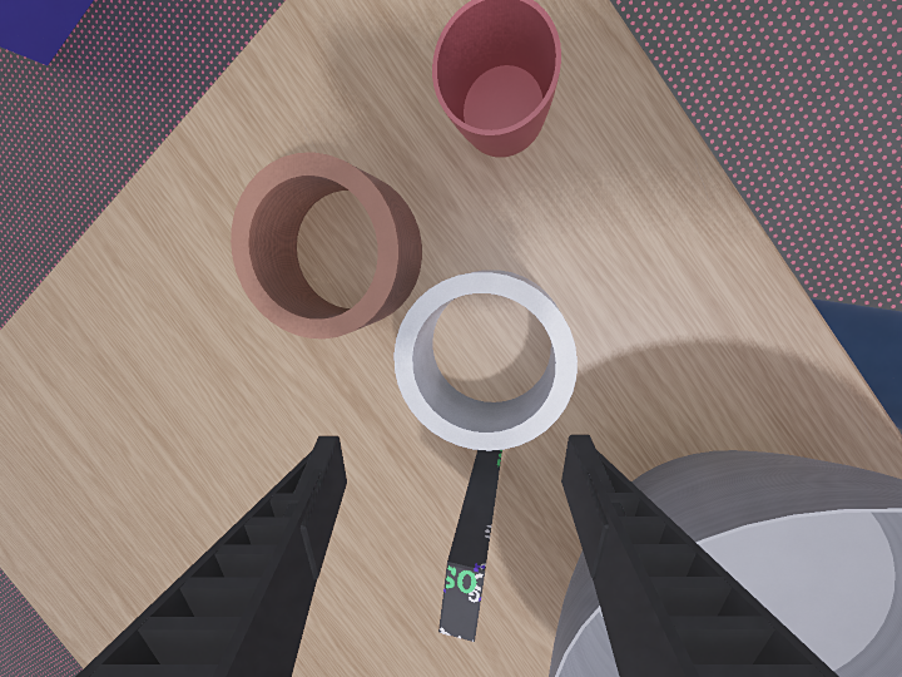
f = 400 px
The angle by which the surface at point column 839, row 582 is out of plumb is 90°.
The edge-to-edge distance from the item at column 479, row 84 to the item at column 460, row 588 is 6.9 inches.
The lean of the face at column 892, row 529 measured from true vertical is 24°.
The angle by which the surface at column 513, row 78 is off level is 0°.
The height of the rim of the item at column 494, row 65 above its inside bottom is 2.1 inches.
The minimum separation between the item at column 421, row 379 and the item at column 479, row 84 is 2.4 inches.
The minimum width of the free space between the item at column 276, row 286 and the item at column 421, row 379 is 0.5 inches.
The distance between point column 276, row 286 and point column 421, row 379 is 4.1 inches.
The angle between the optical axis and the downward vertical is 16°.
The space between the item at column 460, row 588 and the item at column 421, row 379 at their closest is 0.7 inches.
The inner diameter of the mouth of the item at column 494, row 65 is 2.0 inches.
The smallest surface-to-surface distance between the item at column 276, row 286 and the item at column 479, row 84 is 1.9 inches.
